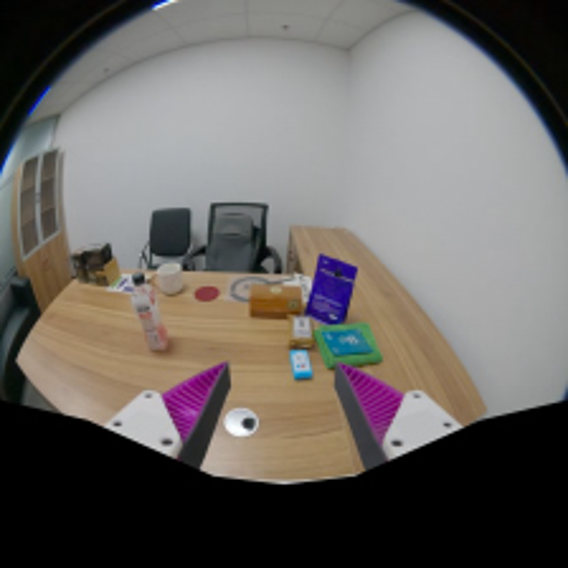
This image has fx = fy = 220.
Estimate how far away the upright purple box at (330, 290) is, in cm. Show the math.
Real span: about 11.1 cm
Edges: (313, 286), (350, 295)
Span in pixels = sqrt((350 - 313)^2 + (295 - 286)^2) = 38 px
Distance = focal length * real span / span in pixels = 220 * 11.1 / 38 = 64.3 cm
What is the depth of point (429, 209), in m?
0.739
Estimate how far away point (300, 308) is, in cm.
64.8
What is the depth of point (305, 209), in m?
1.870
